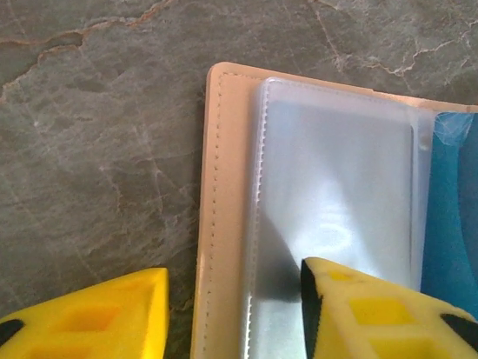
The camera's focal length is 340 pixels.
1. how far is the blue credit card off the gripper centerline, left or right, in centimetres? Round it. Positive means right.
+7
2. How far is the blue credit card from where the picture was taken, in centimetres? Round it.
10
